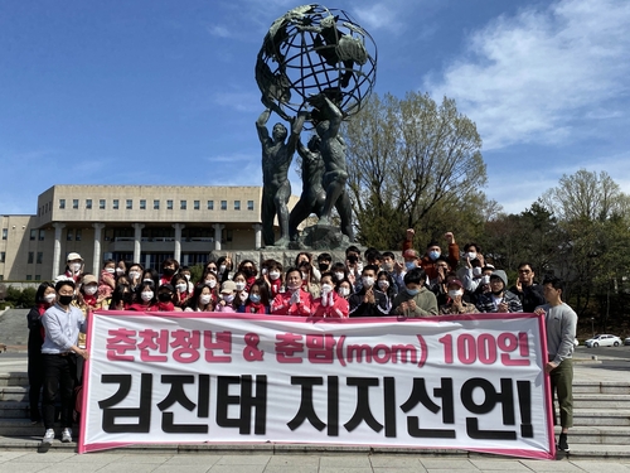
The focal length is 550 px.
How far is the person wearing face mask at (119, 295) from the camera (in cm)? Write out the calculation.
Opposite edges: (120, 283), (120, 310)
True size ≈ 32.8 cm
Size in the image = 310 − 283 = 27 px
Depth = focal length × true size ÷ size in the image = 550 × 32.8 ÷ 27 = 668.1 cm
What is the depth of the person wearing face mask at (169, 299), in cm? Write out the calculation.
Opposite edges: (168, 284), (168, 311)
True size ≈ 31.6 cm
Size in the image = 311 − 284 = 27 px
Depth = focal length × true size ÷ size in the image = 550 × 31.6 ÷ 27 = 643.7 cm
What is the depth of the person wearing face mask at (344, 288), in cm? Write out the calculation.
Opposite edges: (348, 280), (340, 296)
True size ≈ 23.4 cm
Size in the image = √((348 − 340)² + (296 − 280)²) = 18 px
Depth = focal length × true size ÷ size in the image = 550 × 23.4 ÷ 18 = 715.0 cm
